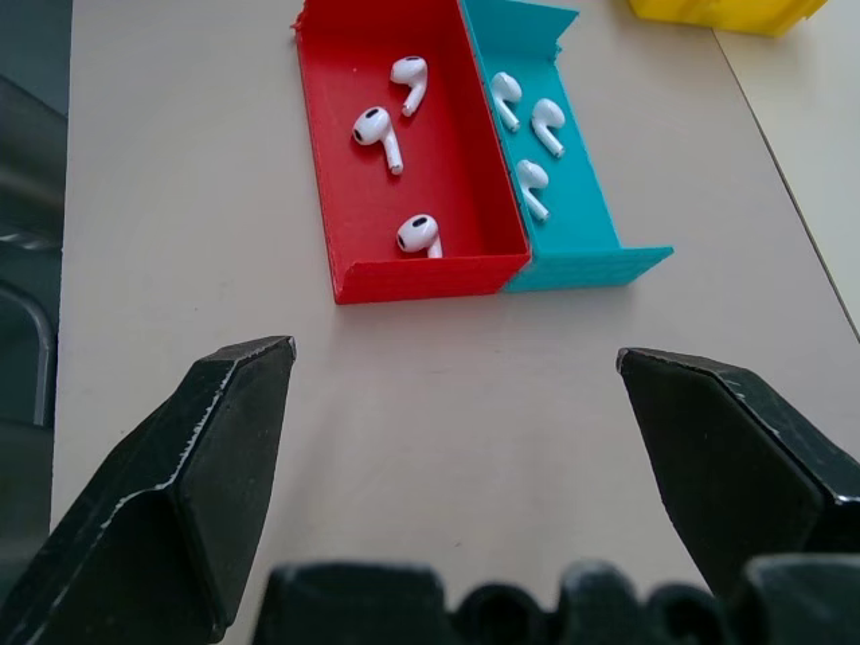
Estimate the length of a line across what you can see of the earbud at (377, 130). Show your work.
True size ~ 2.3 cm
Edge pixels: (360, 115), (400, 152)
Size in the image = sqrt((400 - 360)**2 + (152 - 115)**2) = 54 px
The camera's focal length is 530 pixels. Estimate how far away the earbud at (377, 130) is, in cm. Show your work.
Distance = focal length * true size / size in the image = 530 * 2.3 / 54 = 22.6 cm
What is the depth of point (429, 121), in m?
0.258
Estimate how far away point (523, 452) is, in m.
0.207
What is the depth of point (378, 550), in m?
0.178
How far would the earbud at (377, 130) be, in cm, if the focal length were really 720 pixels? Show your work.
Distance = focal length * true size / size in the image = 720 * 2.3 / 54 = 30.7 cm
